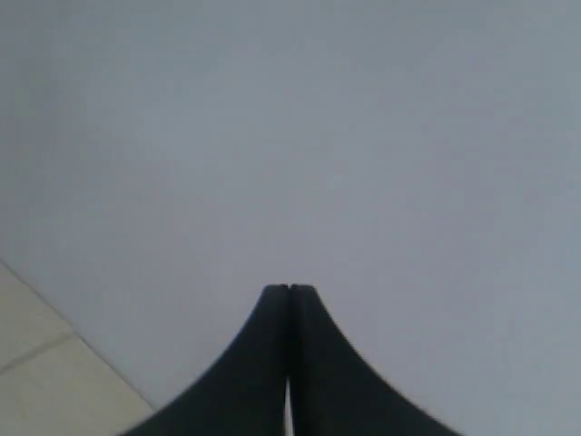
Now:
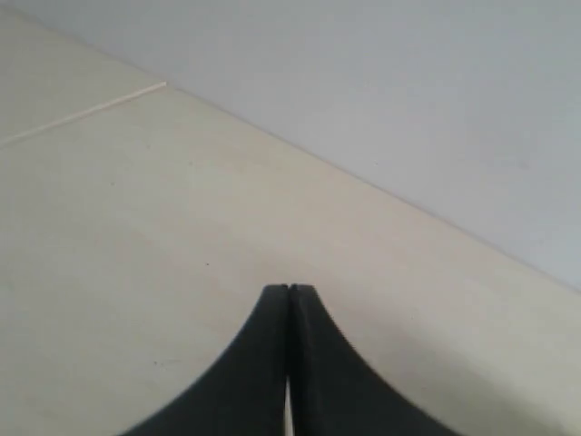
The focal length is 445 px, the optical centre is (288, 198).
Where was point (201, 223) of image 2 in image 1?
out of view
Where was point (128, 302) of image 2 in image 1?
out of view
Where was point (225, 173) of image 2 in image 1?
out of view
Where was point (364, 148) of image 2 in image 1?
out of view
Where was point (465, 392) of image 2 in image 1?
out of view
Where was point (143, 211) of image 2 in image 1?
out of view
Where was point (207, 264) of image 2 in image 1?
out of view
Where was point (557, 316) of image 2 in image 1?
out of view
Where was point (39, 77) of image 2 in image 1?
out of view
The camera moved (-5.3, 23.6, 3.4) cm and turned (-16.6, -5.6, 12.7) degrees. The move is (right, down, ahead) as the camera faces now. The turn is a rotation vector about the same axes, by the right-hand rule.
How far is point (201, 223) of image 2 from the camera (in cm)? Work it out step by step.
In image 1: out of view, so can't triangulate
Depth by eye ≈ 45.6 cm
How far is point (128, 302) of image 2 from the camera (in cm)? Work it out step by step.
In image 1: out of view, so can't triangulate
Depth by eye ≈ 34.6 cm
